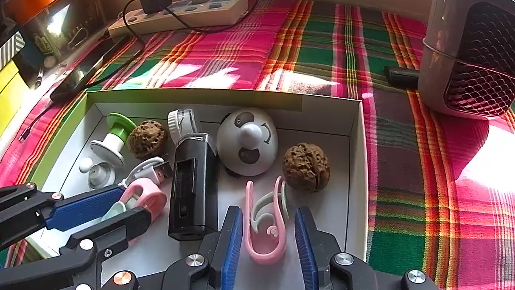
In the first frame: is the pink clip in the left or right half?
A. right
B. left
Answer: B. left
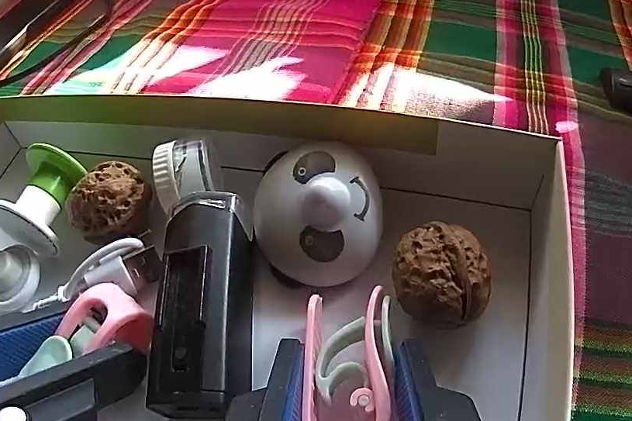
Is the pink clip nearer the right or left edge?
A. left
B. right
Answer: A. left
